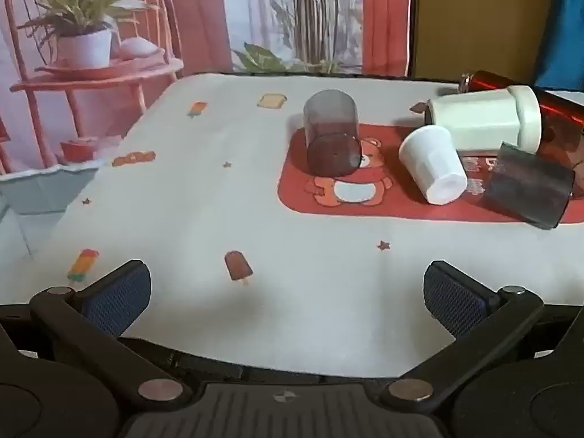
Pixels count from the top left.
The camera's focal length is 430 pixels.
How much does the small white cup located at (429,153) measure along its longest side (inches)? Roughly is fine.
3 inches.
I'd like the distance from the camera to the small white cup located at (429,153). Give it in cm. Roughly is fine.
Roughly 41 centimeters from the viewpoint.
